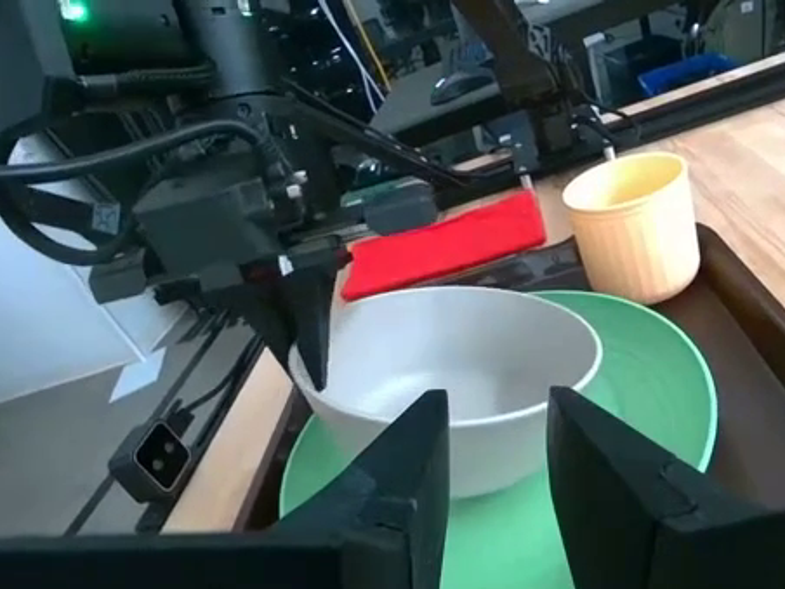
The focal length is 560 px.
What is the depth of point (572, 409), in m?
0.092
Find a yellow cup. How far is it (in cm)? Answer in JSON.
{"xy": [641, 258], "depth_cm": 39.0}
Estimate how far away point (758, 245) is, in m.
0.434
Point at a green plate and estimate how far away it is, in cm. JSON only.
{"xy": [506, 572], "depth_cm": 27.5}
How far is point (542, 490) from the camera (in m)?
0.309
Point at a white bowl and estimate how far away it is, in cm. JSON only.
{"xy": [490, 344], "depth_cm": 37.6}
